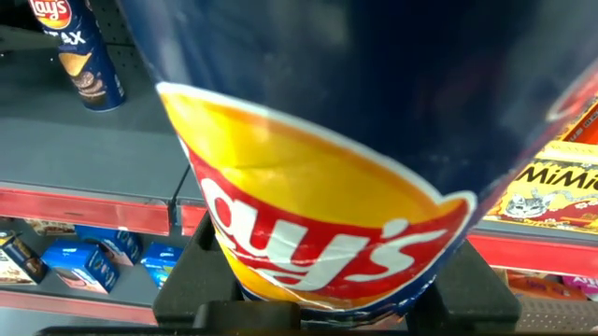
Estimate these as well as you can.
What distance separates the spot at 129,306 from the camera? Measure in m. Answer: About 0.654m from the camera.
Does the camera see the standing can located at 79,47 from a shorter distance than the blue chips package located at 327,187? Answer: no
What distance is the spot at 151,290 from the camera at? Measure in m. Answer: 0.670m, roughly.
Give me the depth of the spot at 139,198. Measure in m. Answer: I'd estimate 0.372m.
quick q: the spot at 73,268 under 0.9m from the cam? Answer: yes
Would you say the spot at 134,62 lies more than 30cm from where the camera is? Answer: yes
